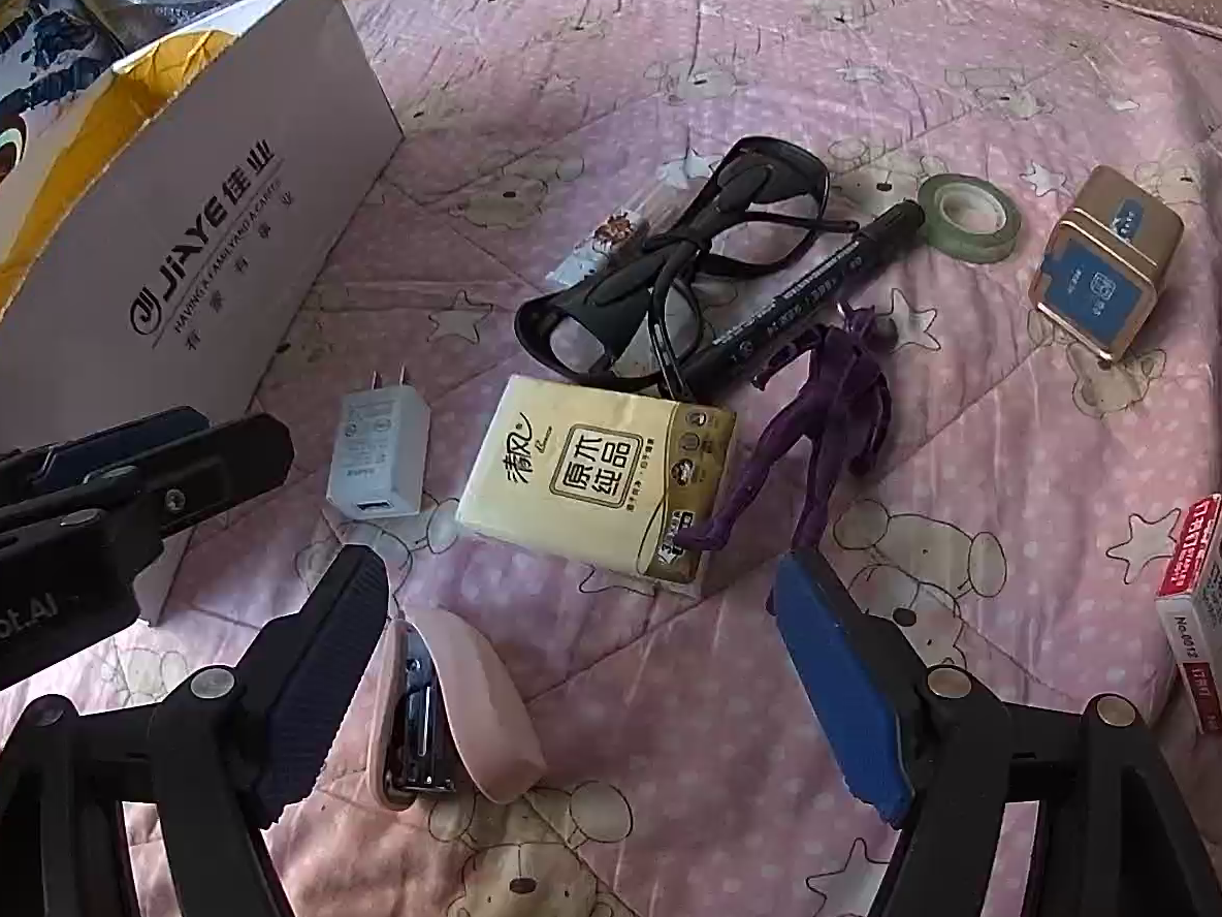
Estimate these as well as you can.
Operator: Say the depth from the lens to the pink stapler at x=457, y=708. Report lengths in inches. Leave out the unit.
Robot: 5.7
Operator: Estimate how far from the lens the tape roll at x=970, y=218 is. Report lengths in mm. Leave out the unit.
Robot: 226
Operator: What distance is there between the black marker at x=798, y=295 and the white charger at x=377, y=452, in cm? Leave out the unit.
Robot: 15.6
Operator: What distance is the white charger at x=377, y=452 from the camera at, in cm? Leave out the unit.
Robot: 20.8
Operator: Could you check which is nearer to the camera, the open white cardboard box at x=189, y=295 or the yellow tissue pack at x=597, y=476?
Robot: yellow tissue pack
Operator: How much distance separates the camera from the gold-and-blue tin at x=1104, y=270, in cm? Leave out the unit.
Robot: 16.2
